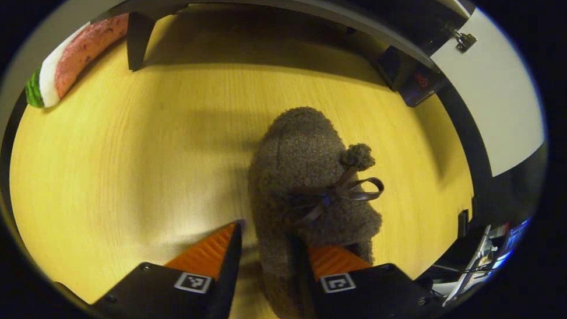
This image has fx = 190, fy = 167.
- Checking: how far is the spot at (338, 86) from my camera right now?
- roughly 9.9 inches
- Checking: how far is the spot at (263, 102) from my camera right now?
- roughly 7.8 inches
- Checking: how far is the spot at (307, 43) from my camera right now?
- roughly 11.2 inches
- Checking: how far is the spot at (285, 51) from my camera right now?
- roughly 9.8 inches
- Checking: how far is the spot at (268, 39) from my camera right now?
- roughly 10.0 inches
- Checking: how far is the spot at (220, 179) from my camera right now?
- roughly 6.0 inches
- How long would a straight line from the spot at (338, 86) to the spot at (263, 102) be?
- roughly 5.1 inches
